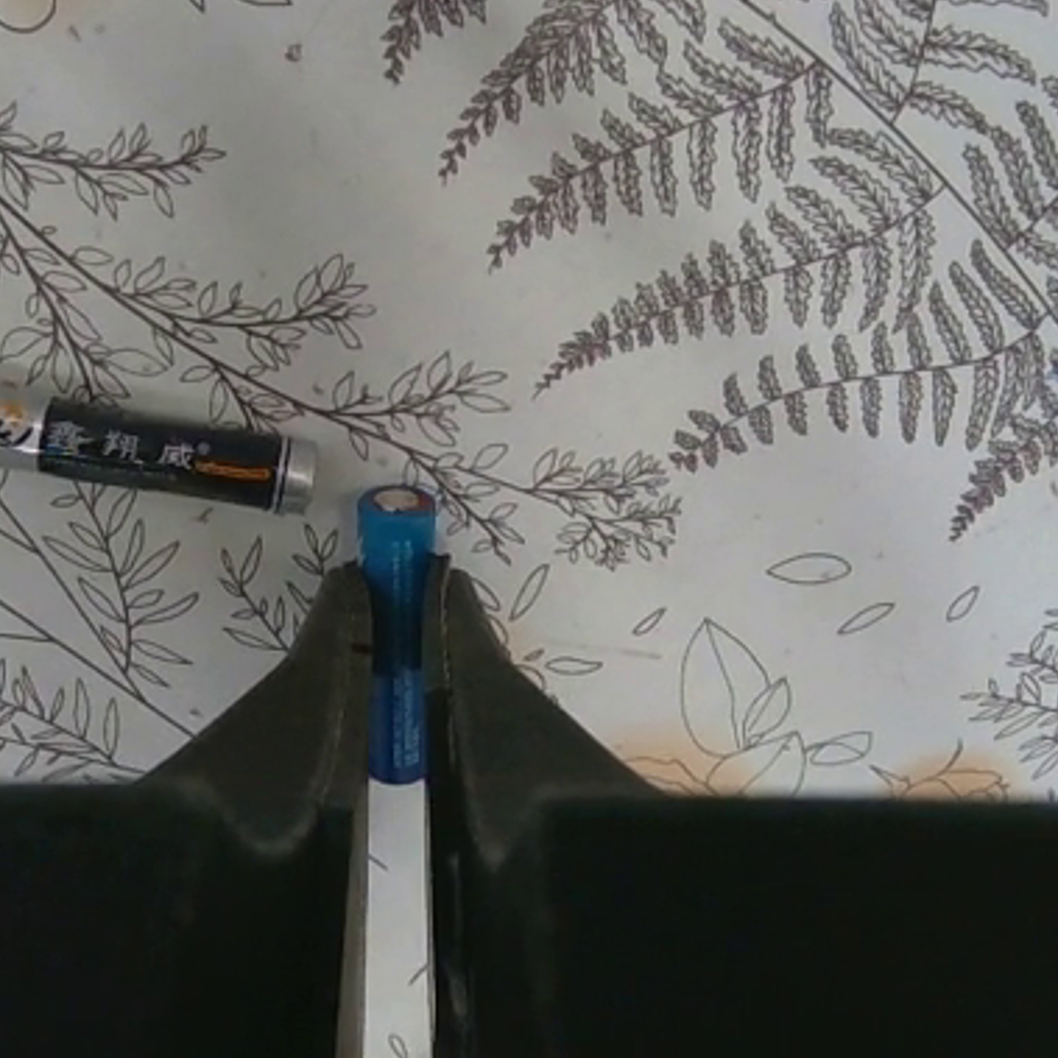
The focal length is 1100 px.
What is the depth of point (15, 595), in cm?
14.8
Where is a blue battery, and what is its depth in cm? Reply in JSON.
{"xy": [397, 515], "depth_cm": 14.3}
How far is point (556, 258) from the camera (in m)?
0.137
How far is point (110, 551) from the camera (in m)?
0.147
